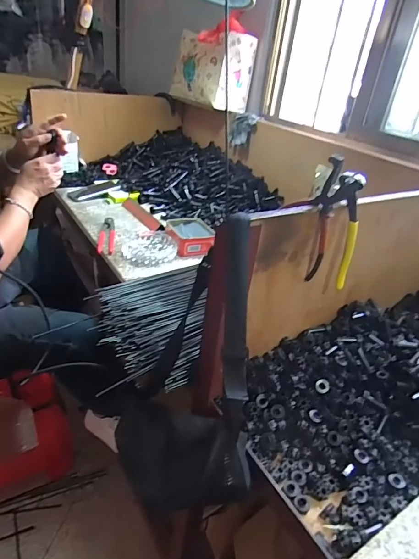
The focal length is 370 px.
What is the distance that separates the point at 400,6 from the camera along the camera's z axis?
3.027 feet

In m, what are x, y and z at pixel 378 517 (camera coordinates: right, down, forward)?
(0.199, 0.279, 0.433)

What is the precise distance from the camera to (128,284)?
30.79 inches

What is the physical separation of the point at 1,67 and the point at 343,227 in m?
2.402

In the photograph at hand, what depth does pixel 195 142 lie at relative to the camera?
160.4cm

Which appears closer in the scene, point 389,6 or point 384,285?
point 384,285

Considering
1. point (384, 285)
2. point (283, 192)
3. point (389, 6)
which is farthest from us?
point (283, 192)

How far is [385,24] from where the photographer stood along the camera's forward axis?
954mm

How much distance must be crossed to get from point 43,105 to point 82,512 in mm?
1399

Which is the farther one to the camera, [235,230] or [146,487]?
[146,487]

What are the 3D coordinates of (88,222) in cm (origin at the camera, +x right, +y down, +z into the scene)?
(-34.6, -16.2, 105.7)

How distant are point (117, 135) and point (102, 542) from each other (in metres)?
1.454

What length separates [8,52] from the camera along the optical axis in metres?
2.093

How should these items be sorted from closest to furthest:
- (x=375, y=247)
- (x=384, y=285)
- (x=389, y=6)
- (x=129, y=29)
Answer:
(x=375, y=247)
(x=384, y=285)
(x=389, y=6)
(x=129, y=29)

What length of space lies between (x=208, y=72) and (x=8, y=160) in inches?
30.59

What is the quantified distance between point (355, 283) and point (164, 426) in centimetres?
39.8

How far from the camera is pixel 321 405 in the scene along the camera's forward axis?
52.9 centimetres

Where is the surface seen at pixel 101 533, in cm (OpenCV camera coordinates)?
(-31.7, 74.6, 108.5)

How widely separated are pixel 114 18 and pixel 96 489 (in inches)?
97.87

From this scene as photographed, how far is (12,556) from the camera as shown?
1.034 meters

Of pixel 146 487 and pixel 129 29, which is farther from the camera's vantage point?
pixel 129 29

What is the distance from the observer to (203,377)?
0.536 metres

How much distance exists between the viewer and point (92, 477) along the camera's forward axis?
122.3cm
